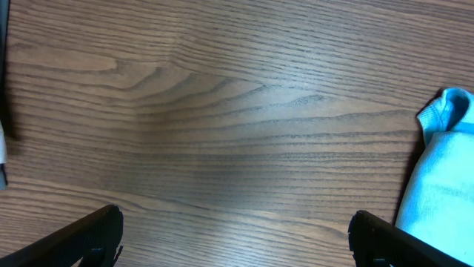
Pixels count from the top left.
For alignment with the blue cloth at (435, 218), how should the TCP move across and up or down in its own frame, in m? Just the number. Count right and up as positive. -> 0.178, -0.089
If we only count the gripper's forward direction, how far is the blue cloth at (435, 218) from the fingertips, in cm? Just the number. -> 8.9
